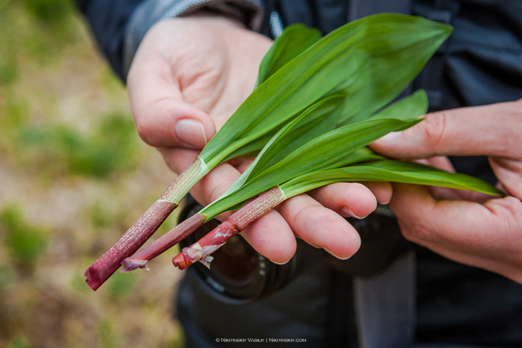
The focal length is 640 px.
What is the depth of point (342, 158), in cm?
39.0
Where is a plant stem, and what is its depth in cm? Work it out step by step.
Location: (144, 225)
Edge pixels: (88, 284), (204, 162)
Size in pixels = sqrt((204 - 88)**2 + (284 - 162)**2) = 168 px
Real size ~ 9.3 cm
Depth = focal length * real size / size in pixels = 640 * 9.3 / 168 = 35.4 cm
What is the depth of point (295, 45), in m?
0.431
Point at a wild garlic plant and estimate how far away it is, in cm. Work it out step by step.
Location: (296, 89)
Edge pixels: (87, 269), (424, 19)
Size in pixels = sqrt((424 - 87)**2 + (269 - 19)**2) = 420 px
Real size ~ 27.2 cm
Depth = focal length * real size / size in pixels = 640 * 27.2 / 420 = 41.4 cm
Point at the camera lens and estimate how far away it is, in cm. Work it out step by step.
Location: (235, 266)
Edge pixels: (179, 219), (273, 291)
Size in pixels = sqrt((273 - 179)**2 + (291 - 219)**2) = 118 px
Real size ~ 7.9 cm
Depth = focal length * real size / size in pixels = 640 * 7.9 / 118 = 42.8 cm
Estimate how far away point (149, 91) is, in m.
0.414
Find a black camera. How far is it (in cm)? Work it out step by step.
Location: (269, 276)
Edge pixels: (187, 270), (408, 243)
Size in pixels = sqrt((408 - 187)**2 + (270 - 243)**2) = 223 px
Real size ~ 15.1 cm
Depth = focal length * real size / size in pixels = 640 * 15.1 / 223 = 43.3 cm
